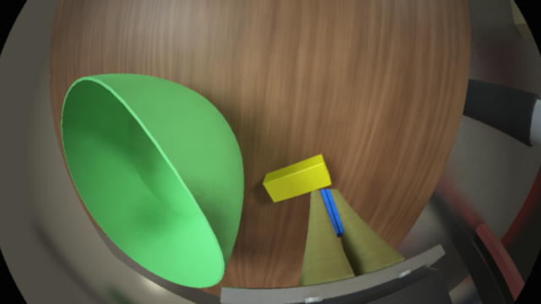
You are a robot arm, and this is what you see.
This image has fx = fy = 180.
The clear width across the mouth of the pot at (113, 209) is 18.8 cm.
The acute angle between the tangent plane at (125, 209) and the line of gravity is 9 deg.
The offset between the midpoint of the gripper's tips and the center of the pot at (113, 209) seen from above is 14.6 cm.
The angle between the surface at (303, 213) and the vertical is 90 deg.
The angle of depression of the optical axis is 65 deg.
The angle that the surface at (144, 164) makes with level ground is 0 deg.
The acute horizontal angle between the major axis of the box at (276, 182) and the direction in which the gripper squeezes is 27 deg.
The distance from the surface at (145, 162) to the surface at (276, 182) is 16.4 cm.
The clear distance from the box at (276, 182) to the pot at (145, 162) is 1.6 cm.
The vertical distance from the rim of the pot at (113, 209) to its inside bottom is 8.7 cm.
